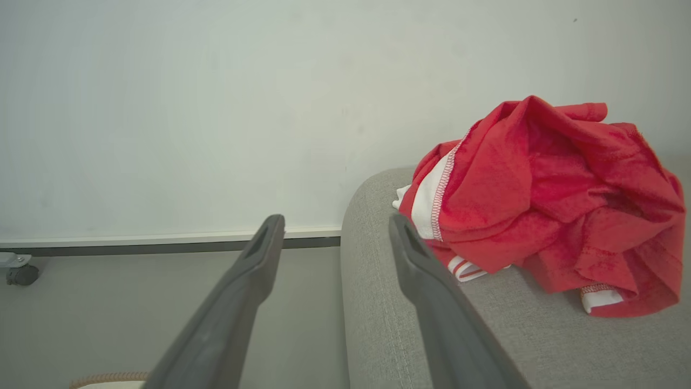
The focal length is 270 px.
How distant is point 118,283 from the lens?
0.661m

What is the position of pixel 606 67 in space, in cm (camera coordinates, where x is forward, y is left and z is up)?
(47.2, -49.0, 27.5)

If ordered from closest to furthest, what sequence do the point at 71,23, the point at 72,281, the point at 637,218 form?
1. the point at 637,218
2. the point at 71,23
3. the point at 72,281

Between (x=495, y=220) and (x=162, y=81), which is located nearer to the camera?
(x=495, y=220)

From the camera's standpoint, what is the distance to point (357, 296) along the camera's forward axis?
1.082 feet

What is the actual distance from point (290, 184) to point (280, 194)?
0.129 ft

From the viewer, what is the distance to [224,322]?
0.214 feet

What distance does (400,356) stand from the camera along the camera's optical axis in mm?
233

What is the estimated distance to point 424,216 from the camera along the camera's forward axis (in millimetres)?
227

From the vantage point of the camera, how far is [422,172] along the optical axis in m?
0.293

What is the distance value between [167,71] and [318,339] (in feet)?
1.936

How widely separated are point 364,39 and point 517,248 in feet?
1.337

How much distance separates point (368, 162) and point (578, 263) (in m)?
0.436

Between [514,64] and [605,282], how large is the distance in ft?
1.451

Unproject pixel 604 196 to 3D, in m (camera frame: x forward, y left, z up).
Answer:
(0.211, -0.213, 0.014)

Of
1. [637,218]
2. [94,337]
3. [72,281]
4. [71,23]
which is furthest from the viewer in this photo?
[72,281]

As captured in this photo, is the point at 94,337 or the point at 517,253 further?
the point at 94,337

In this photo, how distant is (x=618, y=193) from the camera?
20.3cm

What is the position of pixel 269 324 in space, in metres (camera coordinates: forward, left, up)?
(0.581, 0.173, -0.246)

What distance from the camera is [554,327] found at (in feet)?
0.688

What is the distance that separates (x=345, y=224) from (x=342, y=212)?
0.620 feet

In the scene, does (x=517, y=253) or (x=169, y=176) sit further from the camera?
(x=169, y=176)

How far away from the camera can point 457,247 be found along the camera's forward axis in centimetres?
23.9
